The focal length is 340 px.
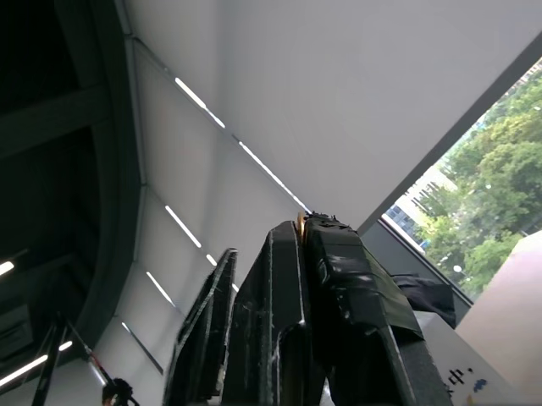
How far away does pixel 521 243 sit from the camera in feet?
2.523

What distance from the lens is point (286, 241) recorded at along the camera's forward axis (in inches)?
3.08

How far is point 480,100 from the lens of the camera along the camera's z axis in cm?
63.4

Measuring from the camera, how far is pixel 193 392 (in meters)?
0.070

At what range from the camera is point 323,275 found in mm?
67

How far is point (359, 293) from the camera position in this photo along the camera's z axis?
0.060m

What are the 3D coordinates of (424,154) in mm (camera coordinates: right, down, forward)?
(365, -112, 759)

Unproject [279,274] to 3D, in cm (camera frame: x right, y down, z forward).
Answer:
(0.3, 1.4, 6.7)

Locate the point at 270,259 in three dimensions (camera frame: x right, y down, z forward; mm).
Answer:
(1, 12, 72)

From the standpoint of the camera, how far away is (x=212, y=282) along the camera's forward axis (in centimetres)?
8.5

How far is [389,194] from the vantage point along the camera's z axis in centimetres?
85.1

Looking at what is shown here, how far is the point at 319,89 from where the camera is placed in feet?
2.793
